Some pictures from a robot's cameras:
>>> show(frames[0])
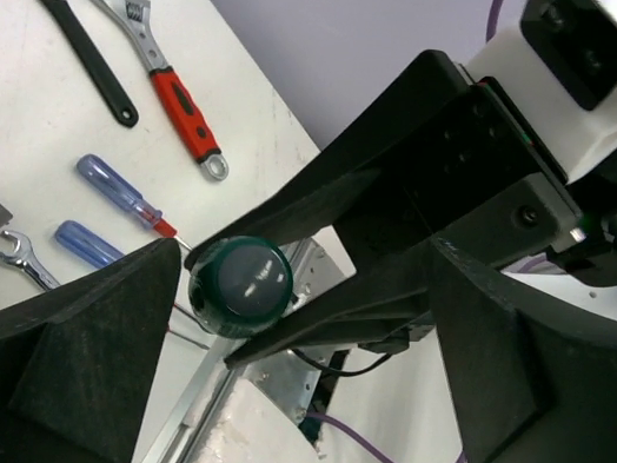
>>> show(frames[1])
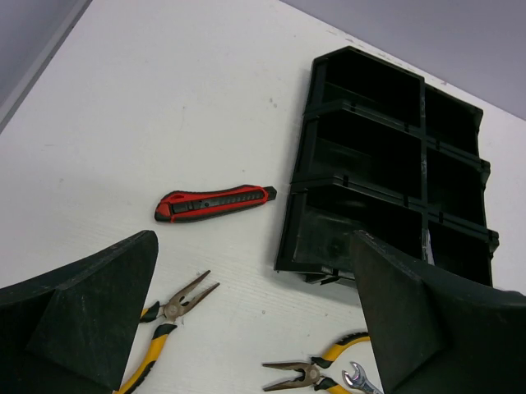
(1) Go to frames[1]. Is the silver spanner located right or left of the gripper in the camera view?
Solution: right
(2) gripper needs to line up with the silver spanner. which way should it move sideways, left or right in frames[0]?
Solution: left
